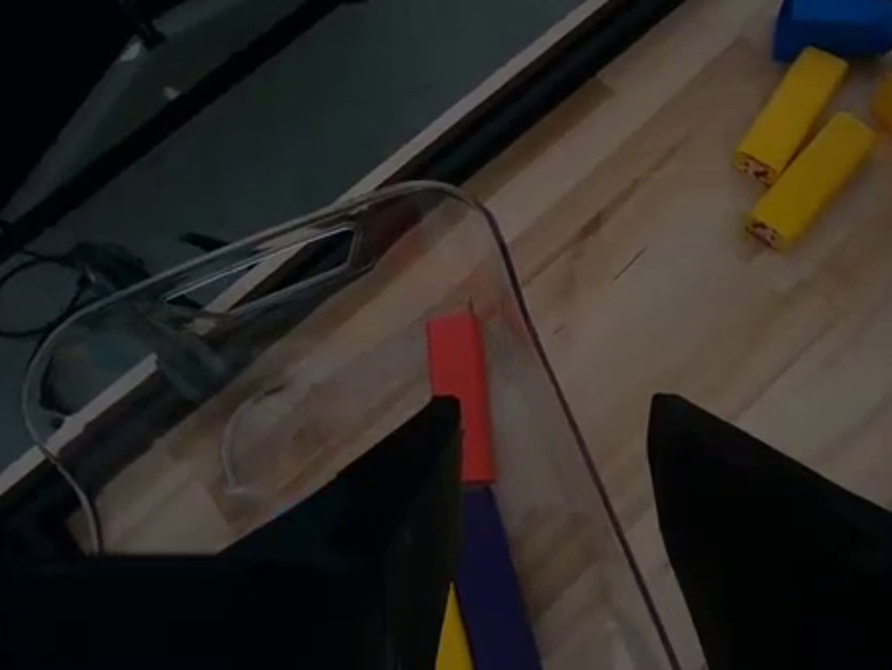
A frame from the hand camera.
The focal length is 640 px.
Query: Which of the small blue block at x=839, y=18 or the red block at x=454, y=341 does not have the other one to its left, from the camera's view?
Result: The red block.
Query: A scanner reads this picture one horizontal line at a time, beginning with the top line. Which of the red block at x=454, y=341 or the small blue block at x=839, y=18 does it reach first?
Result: The small blue block.
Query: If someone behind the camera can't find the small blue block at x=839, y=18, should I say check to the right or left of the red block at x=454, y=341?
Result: Right.
